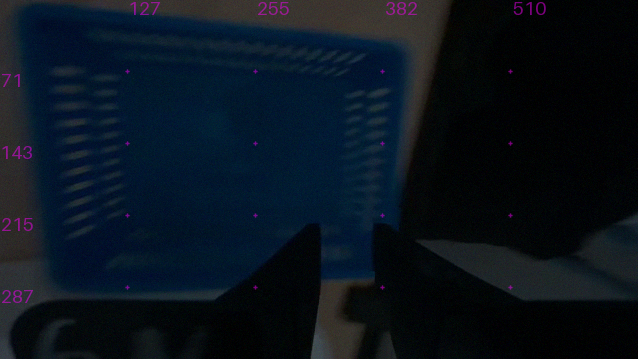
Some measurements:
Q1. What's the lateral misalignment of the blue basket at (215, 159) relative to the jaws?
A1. Left by 2.9 in.

